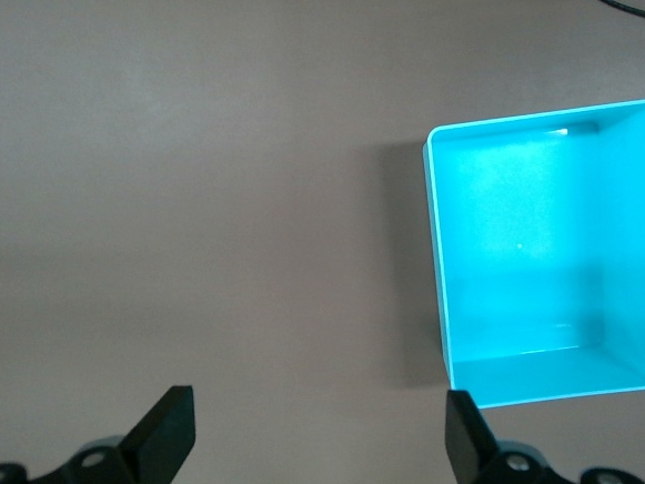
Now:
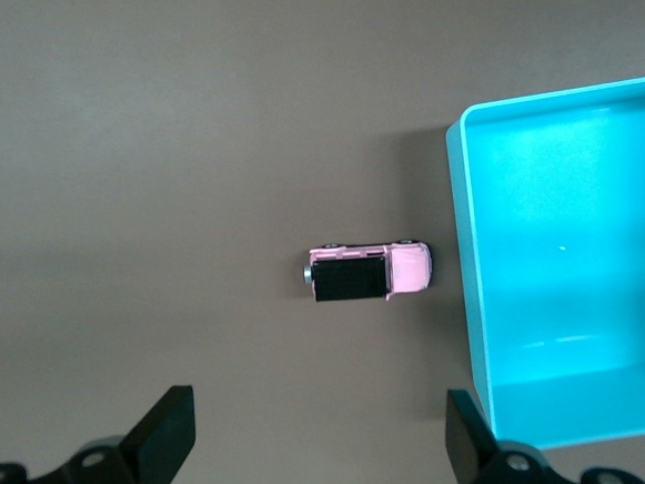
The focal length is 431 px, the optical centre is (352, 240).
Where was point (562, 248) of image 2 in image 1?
[519, 246]
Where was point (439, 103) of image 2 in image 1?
[419, 123]
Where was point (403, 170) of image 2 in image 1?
[388, 177]
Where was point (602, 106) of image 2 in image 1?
[551, 129]
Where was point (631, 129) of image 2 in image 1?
[576, 149]
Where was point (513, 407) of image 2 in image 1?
[476, 379]
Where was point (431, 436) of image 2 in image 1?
[407, 406]
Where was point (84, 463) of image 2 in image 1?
on the gripper
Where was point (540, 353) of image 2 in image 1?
[501, 335]
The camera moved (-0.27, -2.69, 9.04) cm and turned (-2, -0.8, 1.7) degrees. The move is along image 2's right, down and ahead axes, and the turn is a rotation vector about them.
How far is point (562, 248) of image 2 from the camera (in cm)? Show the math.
Match in image 1: (519, 246)
Lens distortion: small
Without the rotation = (519, 246) rotated by (2, 0.8, -1.7) degrees = (526, 226)
Shift in x = 526 - 562 = -36 px
Pixels from centre = 526 - 352 = 174 px
Depth = (focal length * move right - pixels from centre * move ahead) / shift = (431 * (-0.27) - 174 * 9.04) / (-36) = (-116.37 - 1572.96) / (-36) = -1689.33 / (-36) = 46.9 cm
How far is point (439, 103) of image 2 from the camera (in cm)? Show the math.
Match in image 1: (419, 123)
Lens distortion: small
Without the rotation = (419, 123) rotated by (2, 0.8, -1.7) degrees = (422, 104)
Shift in x = 422 - 439 = -17 px
Pixels from centre = 422 - 352 = 70 px
Depth = (focal length * move right - pixels from centre * move ahead) / shift = (431 * (-0.27) - 70 * 9.04) / (-17) = (-116.37 - 632.8) / (-17) = -749.17 / (-17) = 44.1 cm
